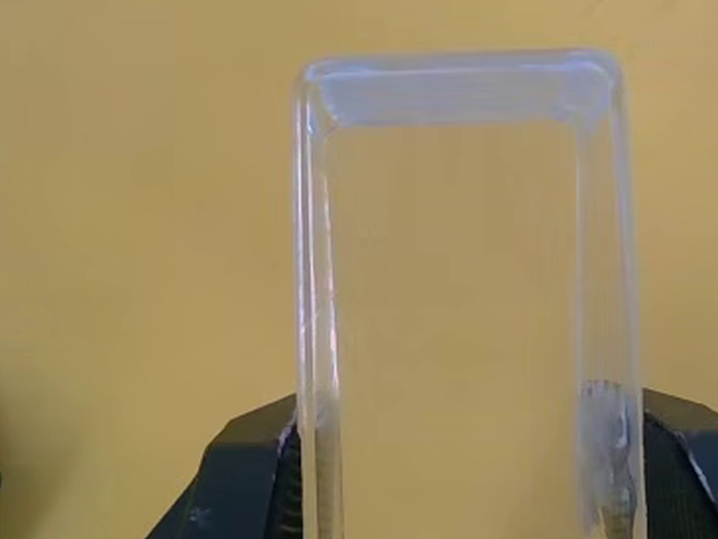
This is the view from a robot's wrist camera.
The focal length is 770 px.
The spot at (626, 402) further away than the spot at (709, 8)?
No.
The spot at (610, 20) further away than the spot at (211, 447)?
Yes.
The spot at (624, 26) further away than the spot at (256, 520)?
Yes.
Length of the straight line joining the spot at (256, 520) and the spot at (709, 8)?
~7.4 in.
